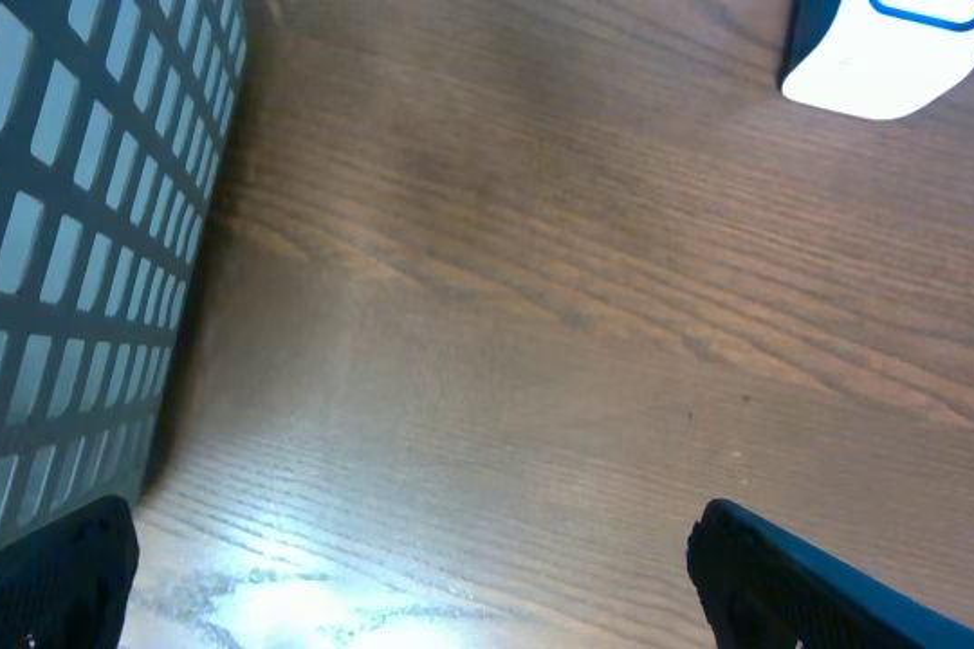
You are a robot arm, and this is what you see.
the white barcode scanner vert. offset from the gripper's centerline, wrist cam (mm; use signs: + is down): -66
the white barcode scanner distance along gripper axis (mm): 311
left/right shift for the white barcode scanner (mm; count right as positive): 280
